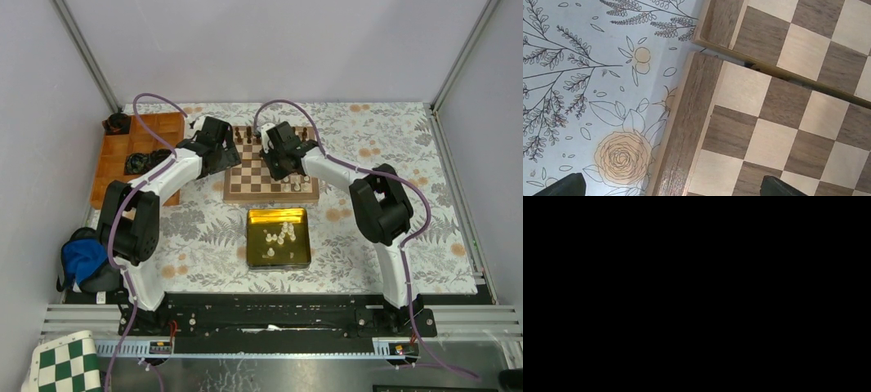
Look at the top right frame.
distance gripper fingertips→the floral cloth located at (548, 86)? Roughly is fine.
11 centimeters
